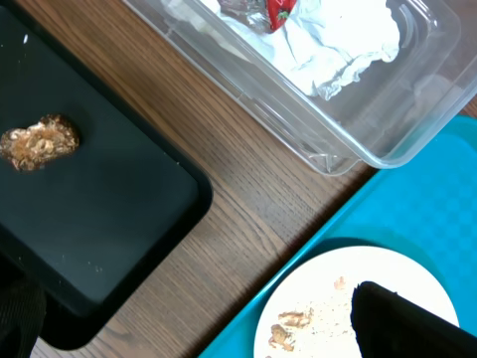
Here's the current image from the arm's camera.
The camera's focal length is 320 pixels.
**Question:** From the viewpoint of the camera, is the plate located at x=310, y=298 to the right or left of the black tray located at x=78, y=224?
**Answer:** right

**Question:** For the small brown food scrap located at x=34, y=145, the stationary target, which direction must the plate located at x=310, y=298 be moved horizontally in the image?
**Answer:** left

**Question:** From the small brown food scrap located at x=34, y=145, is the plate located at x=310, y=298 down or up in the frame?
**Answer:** down

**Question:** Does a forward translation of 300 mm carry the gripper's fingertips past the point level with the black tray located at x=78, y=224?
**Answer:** yes

